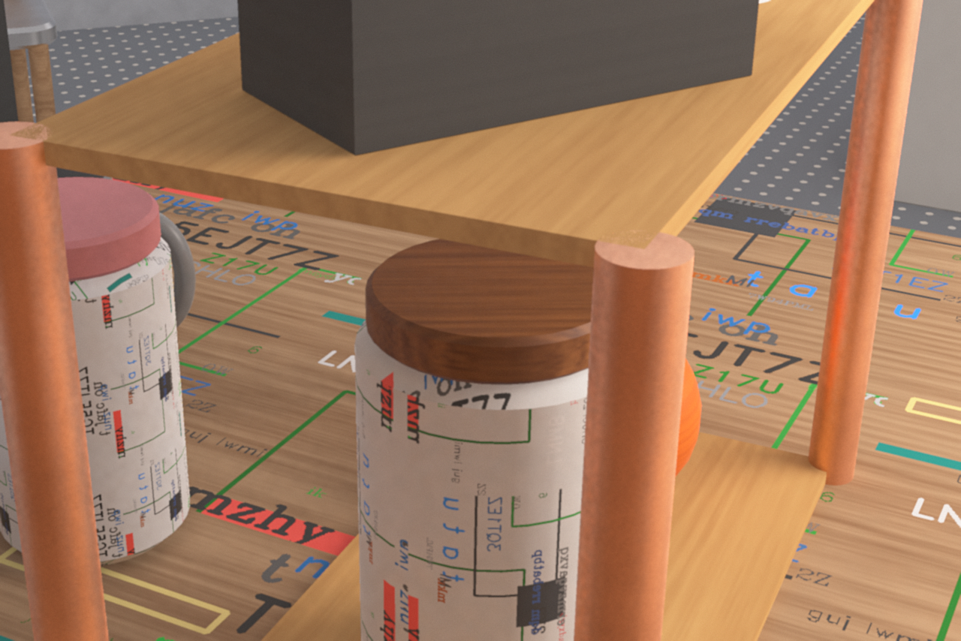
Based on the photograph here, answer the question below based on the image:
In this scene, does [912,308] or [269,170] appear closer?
[269,170]

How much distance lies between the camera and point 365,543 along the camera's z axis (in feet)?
1.570

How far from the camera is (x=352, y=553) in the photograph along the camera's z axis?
582 mm

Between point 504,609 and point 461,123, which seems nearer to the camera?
point 461,123

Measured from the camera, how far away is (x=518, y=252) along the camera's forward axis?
12.44 inches

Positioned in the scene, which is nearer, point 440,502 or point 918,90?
point 440,502

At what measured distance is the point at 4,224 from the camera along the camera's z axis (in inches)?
14.12

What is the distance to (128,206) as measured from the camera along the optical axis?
0.552 m

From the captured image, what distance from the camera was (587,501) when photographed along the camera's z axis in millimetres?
325

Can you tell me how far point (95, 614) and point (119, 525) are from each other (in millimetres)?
159

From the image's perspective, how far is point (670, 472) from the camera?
12.60 inches

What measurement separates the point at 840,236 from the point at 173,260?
0.296 m

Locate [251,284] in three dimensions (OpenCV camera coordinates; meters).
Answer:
(-0.123, -0.019, 0.816)

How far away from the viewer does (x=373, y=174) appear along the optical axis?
34.0 centimetres

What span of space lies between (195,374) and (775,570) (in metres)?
0.295

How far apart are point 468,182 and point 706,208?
2.001 feet

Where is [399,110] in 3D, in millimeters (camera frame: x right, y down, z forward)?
(-19, -49, 352)
